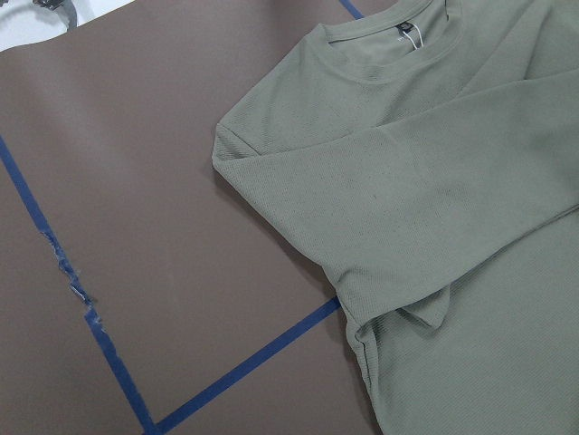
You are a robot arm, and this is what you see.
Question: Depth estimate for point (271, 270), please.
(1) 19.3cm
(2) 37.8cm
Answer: 2

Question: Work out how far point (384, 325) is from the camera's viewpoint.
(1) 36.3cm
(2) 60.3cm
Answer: 1

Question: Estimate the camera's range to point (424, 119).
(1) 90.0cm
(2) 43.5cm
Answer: 2

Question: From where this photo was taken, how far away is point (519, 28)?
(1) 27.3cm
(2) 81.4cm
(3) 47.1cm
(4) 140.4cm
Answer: 3

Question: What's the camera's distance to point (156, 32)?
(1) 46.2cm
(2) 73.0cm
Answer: 1

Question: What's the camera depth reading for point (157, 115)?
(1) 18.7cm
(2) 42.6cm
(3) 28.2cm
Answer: 2

